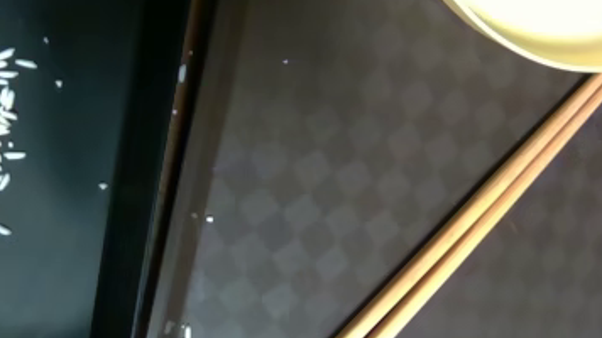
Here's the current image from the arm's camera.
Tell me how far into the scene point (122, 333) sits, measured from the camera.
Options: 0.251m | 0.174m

0.174m

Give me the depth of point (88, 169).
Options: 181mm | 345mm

181mm

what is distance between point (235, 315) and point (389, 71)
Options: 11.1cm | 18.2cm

11.1cm

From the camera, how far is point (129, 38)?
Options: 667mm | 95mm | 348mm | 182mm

182mm

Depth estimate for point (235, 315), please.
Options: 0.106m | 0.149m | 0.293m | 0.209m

0.209m

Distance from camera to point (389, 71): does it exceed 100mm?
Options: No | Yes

Yes

